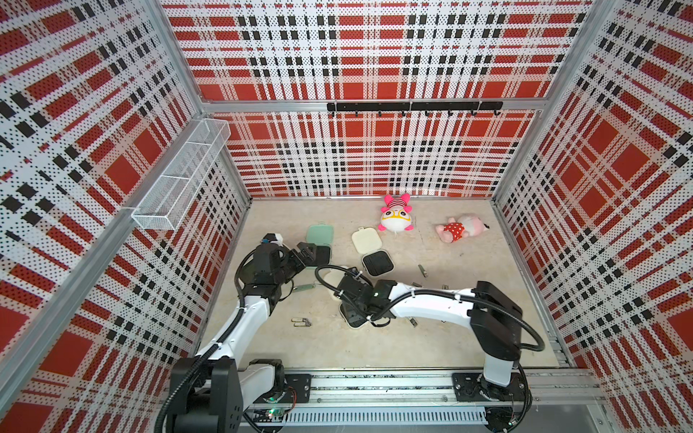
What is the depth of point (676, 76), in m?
0.559
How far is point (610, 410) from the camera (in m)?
0.720
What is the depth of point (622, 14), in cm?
67.4
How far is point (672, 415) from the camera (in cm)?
57.9
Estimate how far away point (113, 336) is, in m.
0.607
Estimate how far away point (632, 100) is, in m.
0.648
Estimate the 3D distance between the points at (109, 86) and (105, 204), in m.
0.268
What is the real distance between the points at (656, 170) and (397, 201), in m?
0.744
